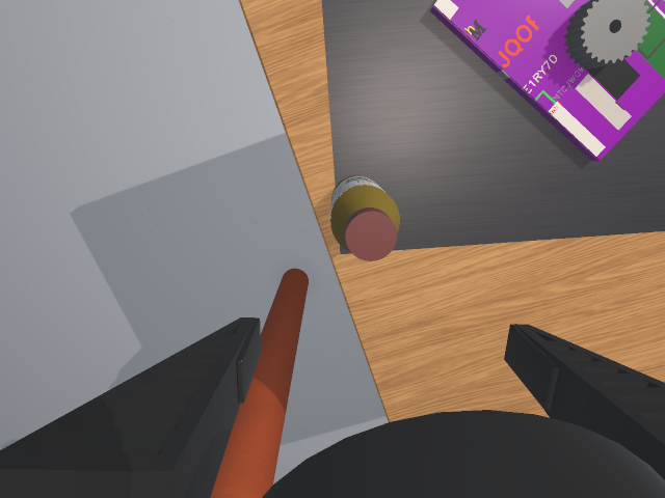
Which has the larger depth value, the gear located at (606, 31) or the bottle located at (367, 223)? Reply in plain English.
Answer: The gear is the farther one.
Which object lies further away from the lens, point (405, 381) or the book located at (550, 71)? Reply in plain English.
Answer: Point (405, 381) is the more distant one.
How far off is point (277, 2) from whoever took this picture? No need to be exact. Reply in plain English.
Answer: The depth is 0.30 m.
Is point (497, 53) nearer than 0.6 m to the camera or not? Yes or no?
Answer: Yes.
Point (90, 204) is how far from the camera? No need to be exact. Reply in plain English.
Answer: Somewhere near 1.16 m.
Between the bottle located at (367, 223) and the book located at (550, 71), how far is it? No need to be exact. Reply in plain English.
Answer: roughly 0.23 m
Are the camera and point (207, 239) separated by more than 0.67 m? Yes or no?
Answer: Yes.
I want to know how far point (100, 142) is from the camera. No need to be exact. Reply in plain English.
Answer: About 1.11 m from the camera.
